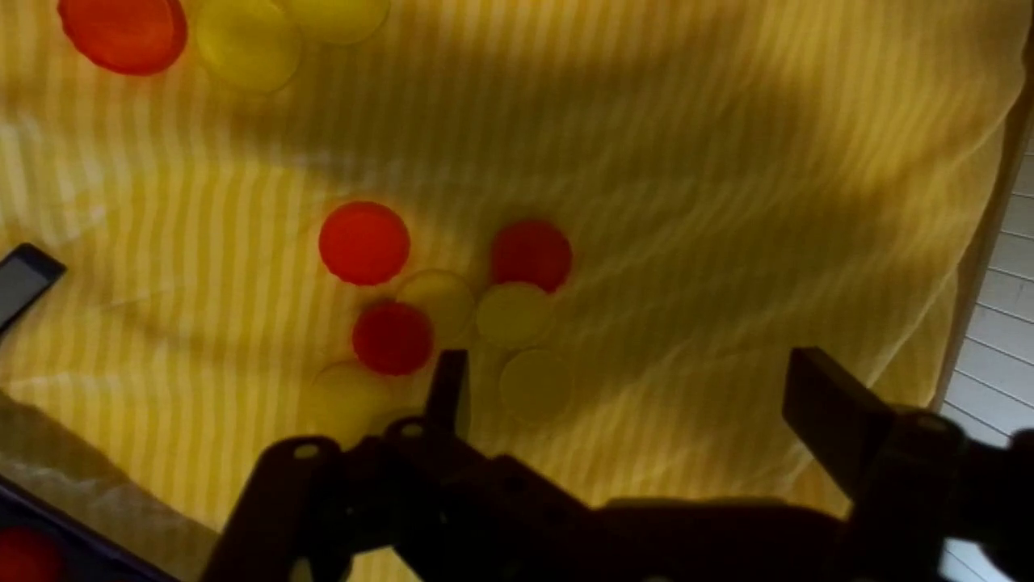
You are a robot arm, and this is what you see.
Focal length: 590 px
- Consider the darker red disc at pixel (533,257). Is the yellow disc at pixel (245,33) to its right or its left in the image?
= left
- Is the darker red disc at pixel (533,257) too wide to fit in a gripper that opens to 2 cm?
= Yes
